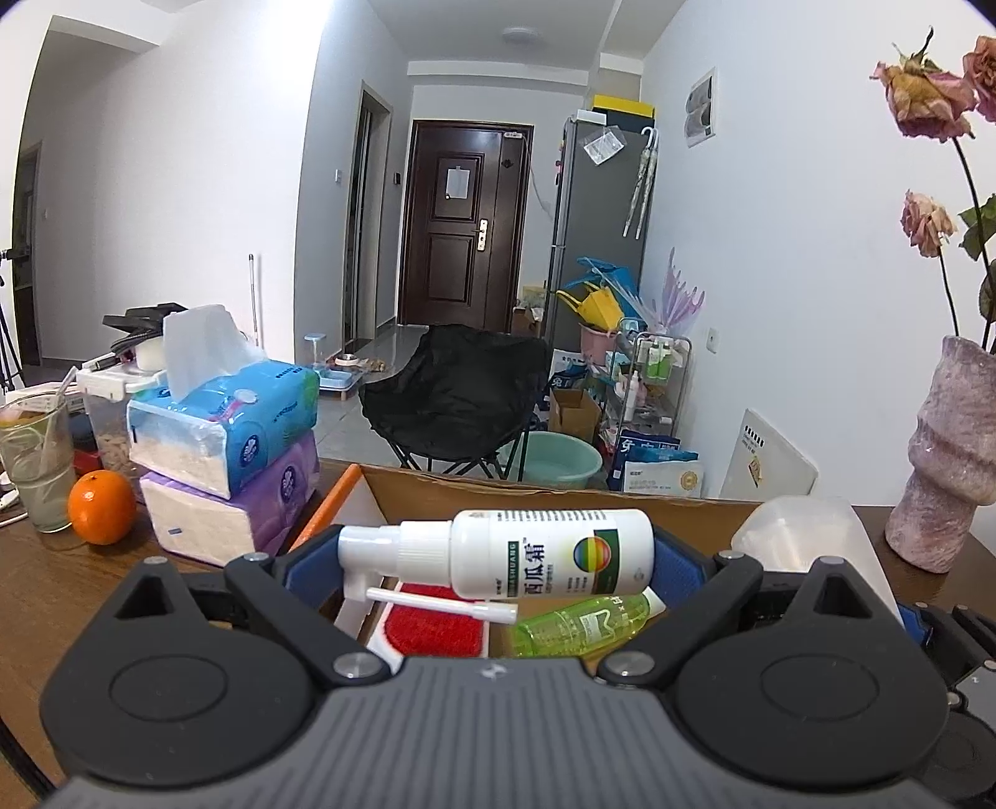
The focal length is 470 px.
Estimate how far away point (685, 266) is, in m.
1.981
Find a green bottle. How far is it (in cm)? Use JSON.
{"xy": [575, 626], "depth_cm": 24.9}
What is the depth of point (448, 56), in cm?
334.1
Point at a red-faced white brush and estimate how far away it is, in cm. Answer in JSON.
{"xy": [435, 629], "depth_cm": 20.7}
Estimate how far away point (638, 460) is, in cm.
172.8
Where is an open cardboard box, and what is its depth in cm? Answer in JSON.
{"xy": [560, 499], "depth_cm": 32.0}
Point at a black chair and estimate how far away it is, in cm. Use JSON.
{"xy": [454, 386], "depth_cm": 164.6}
